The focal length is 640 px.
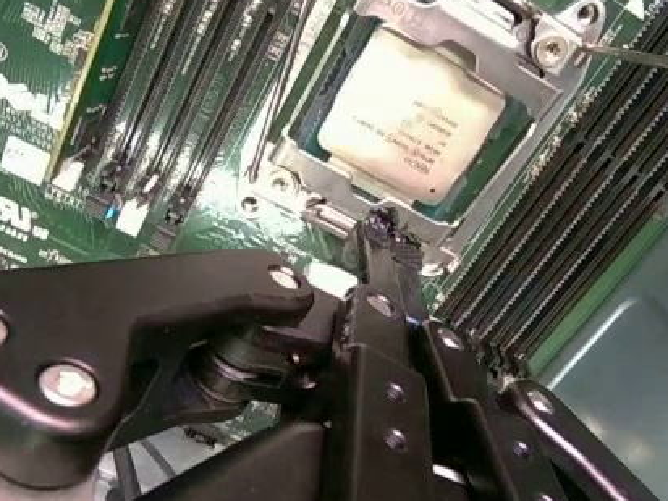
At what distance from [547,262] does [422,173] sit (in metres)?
0.054

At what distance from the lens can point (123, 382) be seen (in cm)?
7.3

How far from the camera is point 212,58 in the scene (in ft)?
0.594

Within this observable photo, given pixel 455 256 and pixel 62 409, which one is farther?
pixel 455 256

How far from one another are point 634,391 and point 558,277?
0.141 feet

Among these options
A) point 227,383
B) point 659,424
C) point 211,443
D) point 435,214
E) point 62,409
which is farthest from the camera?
point 211,443

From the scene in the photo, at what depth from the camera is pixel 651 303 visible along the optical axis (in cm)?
19.7

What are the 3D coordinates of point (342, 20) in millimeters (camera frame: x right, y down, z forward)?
(2, -62, 177)

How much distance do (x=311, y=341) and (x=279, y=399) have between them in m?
0.012

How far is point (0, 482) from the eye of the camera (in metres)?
0.065

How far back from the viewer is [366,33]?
0.576 ft

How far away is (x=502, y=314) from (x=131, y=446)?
161 mm

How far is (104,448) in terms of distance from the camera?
7.0 cm

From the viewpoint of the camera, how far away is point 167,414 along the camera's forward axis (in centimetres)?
10.1

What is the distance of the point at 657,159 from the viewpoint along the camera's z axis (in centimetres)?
19.1

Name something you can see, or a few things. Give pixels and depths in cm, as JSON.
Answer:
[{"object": "cpu cover", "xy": [502, 28], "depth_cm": 17.1}]

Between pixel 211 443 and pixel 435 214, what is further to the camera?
pixel 211 443

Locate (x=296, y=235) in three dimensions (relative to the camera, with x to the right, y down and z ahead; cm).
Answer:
(-1.2, -0.5, 20.6)
